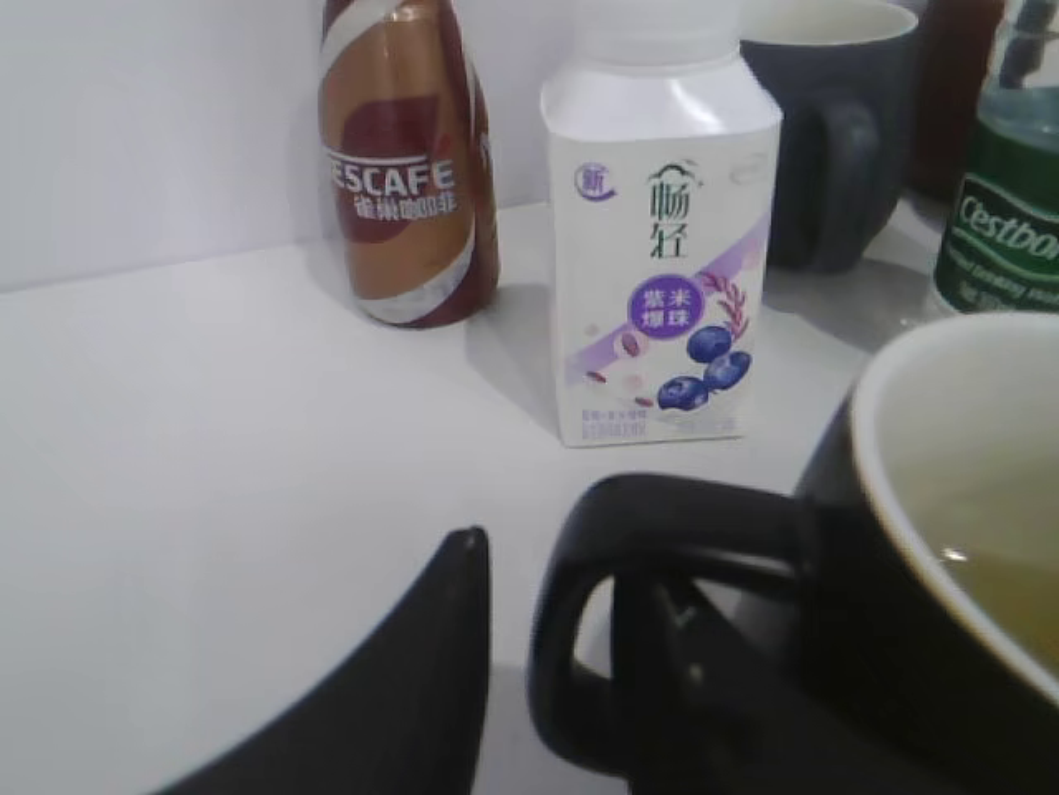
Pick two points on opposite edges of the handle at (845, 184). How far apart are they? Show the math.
Physical size: about 5.4 cm
Endpoints: (842, 268), (850, 99)
Size in pixels = sqrt((850 - 842)^2 + (268 - 99)^2) = 169 px
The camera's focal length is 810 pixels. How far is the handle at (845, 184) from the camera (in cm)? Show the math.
Depth = focal length * physical size / size in pixels = 810 * 5.4 / 169 = 25.9 cm
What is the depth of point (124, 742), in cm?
16.8
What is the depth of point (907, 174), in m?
0.372
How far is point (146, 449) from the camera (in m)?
0.244
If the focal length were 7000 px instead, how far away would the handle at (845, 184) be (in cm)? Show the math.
Depth = focal length * physical size / size in pixels = 7000 * 5.4 / 169 = 223.7 cm
